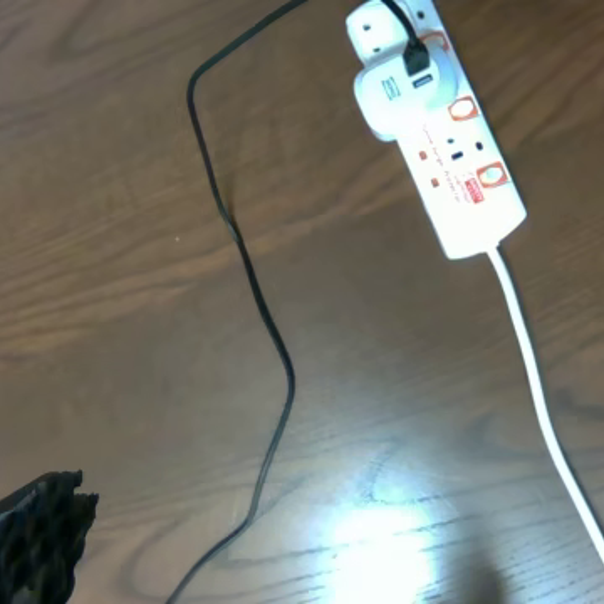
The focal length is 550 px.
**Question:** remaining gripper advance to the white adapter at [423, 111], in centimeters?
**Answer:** About 32.4 centimeters.

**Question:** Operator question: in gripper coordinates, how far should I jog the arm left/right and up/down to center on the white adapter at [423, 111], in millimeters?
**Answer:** Move 62 millimeters to the right and 34 millimeters up.

